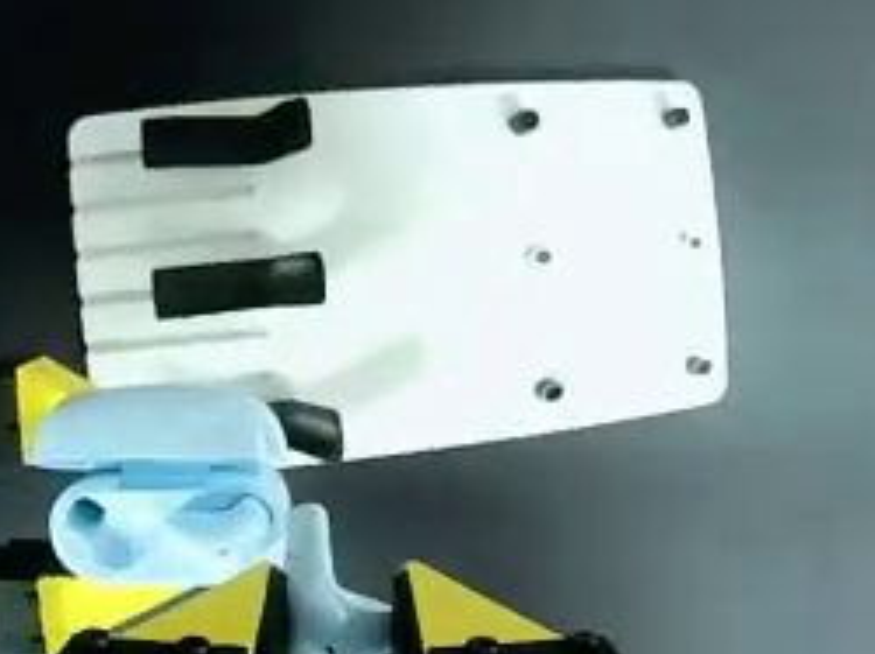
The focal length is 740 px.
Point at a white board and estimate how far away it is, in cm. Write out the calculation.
Pixel: (526, 278)
Edges: (389, 93), (408, 453)
Apparent size = sqrt((408 - 389)^2 + (453 - 93)^2) = 361 px
True size: about 15.8 cm
Distance = focal length * true size / apparent size = 740 * 15.8 / 361 = 32.4 cm
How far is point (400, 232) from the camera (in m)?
0.32
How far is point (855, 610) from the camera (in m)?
0.37
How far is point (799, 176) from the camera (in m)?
0.35
